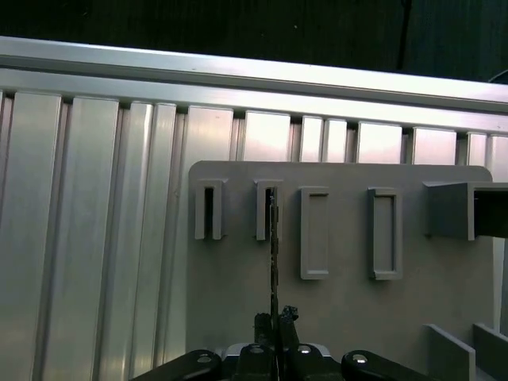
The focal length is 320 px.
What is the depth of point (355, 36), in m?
1.054
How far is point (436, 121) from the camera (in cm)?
22.1
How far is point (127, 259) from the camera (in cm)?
21.1
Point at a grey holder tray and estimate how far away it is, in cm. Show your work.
Location: (371, 274)
Edges: (187, 267), (492, 273)
Size in pixels = sqrt((492 - 187)**2 + (273 - 267)**2) = 305 px
True size ~ 20.6 cm
Distance from the camera = focal length * true size / size in pixels = 320 * 20.6 / 305 = 21.6 cm
